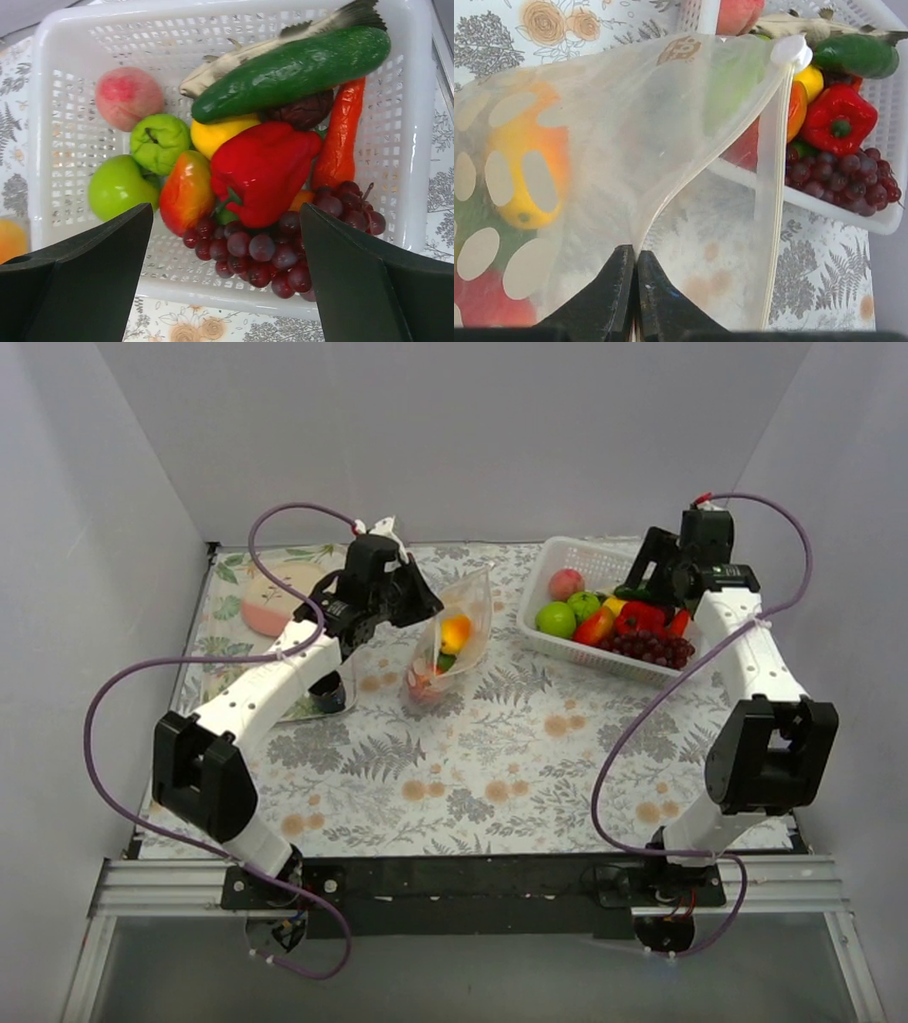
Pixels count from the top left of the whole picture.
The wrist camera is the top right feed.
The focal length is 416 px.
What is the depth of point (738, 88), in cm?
17.0
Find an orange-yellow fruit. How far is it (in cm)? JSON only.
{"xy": [529, 207], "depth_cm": 19.5}
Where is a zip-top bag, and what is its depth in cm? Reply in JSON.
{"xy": [615, 130], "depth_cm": 19.1}
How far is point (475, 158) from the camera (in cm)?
22.9
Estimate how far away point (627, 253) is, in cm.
13.3
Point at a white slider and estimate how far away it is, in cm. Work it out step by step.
Position in the image: (791, 53)
Endpoints: (774, 43), (811, 59)
Apparent size = √((811 − 774)² + (59 − 43)²) = 40 px
Physical size ≈ 1.7 cm
Distance from the camera = focal length × physical size ÷ apparent size = 416 × 1.7 ÷ 40 = 17.7 cm
